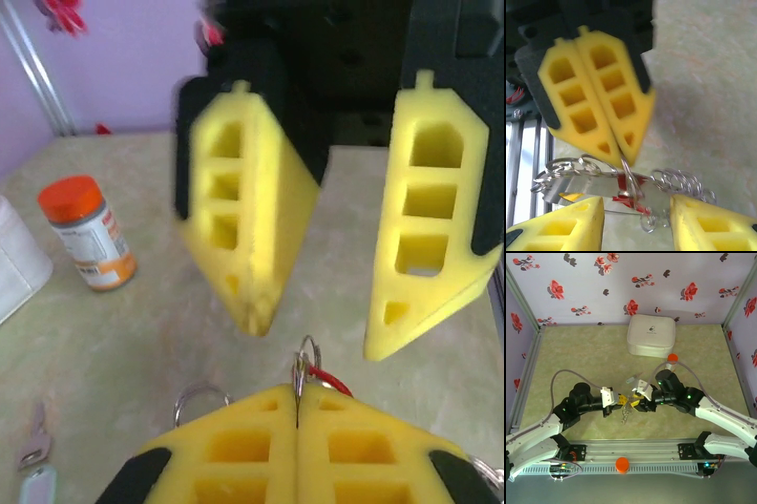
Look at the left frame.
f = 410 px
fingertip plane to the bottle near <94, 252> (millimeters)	267
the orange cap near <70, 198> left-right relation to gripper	left
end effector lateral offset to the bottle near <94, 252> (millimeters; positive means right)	-195
